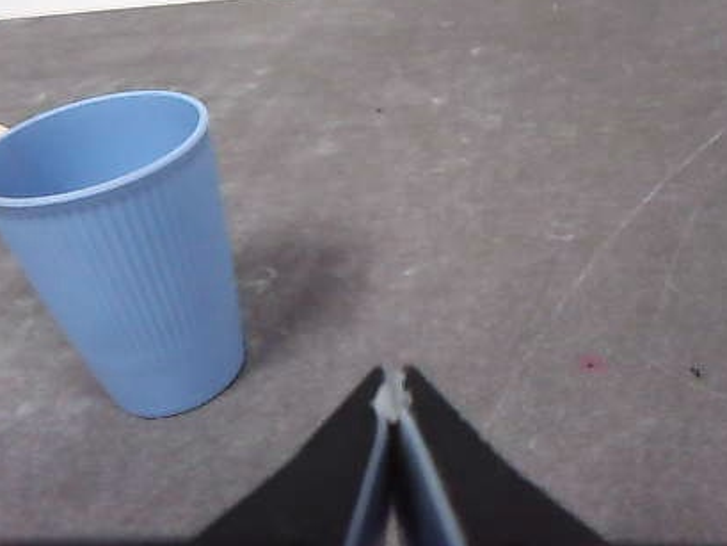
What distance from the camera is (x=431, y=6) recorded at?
66.8 centimetres

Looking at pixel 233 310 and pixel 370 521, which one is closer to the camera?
pixel 370 521

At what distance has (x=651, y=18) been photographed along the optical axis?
22.03 inches

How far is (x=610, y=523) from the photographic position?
9.58 inches

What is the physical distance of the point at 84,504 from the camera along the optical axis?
28.8 cm

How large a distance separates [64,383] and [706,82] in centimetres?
38.4

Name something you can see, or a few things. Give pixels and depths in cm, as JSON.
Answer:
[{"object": "cup", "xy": [123, 255], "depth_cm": 26.7}]

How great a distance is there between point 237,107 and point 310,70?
6.9cm

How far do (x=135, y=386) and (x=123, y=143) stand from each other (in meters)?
0.095

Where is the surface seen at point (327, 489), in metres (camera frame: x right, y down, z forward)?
(-0.004, 0.024, 0.091)

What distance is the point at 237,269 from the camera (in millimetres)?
391

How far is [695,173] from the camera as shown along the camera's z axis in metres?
0.388

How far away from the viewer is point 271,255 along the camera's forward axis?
1.301 feet

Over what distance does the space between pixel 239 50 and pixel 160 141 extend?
0.363m

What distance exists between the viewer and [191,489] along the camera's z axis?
28.5 centimetres

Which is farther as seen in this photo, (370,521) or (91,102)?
(91,102)

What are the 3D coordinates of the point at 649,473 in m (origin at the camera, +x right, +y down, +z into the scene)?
(0.090, 0.063, 0.254)

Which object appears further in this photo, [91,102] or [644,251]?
[644,251]
